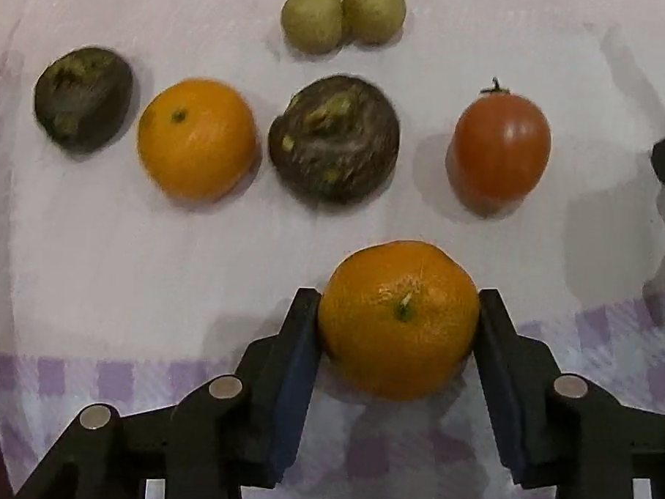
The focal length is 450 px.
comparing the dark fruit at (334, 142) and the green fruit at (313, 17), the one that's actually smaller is the green fruit.
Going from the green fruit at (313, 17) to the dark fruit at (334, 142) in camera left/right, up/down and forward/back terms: 12 mm right, 47 mm down and 22 mm back.
